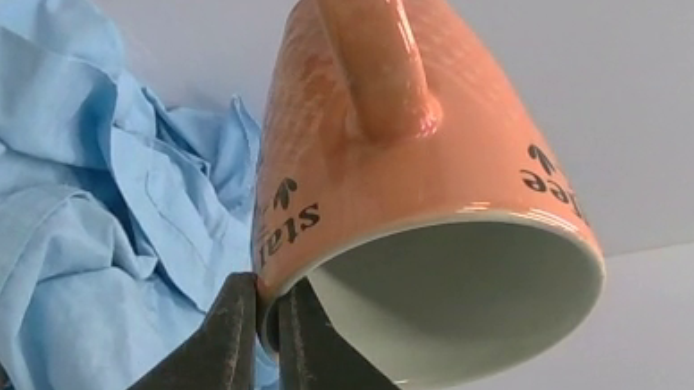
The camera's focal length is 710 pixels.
**Question:** Does the cup located at [412, 190] have a width larger than 3 centimeters? Reply YES or NO.
**Answer:** YES

**Question:** What is the length of the cup located at [412, 190] at its widest or tallest, whichever is longer? Tell me briefly.
**Answer:** Maybe 9.4 centimeters.

**Question:** Depth estimate for the cup located at [412, 190], please. Tell me briefly.
**Answer:** That's 11.8 centimeters.

